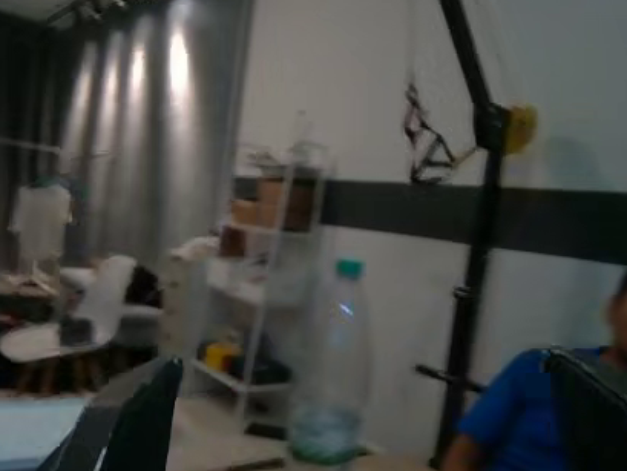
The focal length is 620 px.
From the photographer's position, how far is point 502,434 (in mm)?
1132

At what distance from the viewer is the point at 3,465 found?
48.4cm

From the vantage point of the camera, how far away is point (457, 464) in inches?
44.39

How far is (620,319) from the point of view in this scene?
108.3 cm

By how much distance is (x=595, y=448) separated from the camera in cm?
8.7

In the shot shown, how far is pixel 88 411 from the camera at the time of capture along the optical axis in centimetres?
8.3

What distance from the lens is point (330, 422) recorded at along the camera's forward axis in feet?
2.09

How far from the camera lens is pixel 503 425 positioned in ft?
3.72

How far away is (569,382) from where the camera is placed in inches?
3.74
